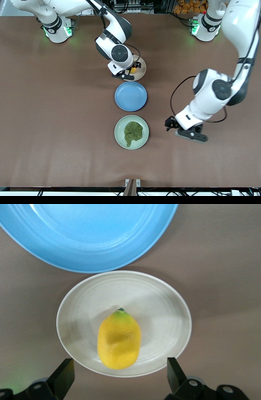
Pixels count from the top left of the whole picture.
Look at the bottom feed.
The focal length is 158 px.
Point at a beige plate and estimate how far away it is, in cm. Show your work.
Pixel: (171, 306)
Edge pixels: (56, 324), (191, 324)
Size in the image = 191 - 56 = 135 px
Physical size: about 19.0 cm
Depth = focal length * physical size / size in the image = 158 * 19.0 / 135 = 22.2 cm
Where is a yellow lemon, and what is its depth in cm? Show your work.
Pixel: (119, 340)
Edge pixels: (119, 309), (119, 369)
Size in the image = 369 - 309 = 60 px
Physical size: about 8.1 cm
Depth = focal length * physical size / size in the image = 158 * 8.1 / 60 = 21.3 cm
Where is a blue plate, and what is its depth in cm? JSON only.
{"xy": [90, 232], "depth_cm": 18.0}
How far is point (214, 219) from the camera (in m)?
0.18
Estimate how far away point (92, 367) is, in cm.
26.5
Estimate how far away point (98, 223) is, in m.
0.17
